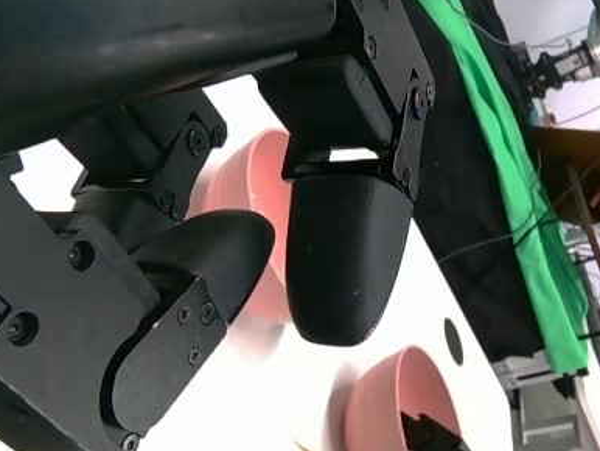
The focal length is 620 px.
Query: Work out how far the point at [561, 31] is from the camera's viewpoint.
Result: ~228.2cm
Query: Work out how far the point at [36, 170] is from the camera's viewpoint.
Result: ~27.1cm
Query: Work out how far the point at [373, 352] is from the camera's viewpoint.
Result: ~51.1cm
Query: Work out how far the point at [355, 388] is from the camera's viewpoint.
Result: ~44.0cm
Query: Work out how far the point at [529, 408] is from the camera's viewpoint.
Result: ~298.4cm
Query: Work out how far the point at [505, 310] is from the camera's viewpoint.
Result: ~105.4cm
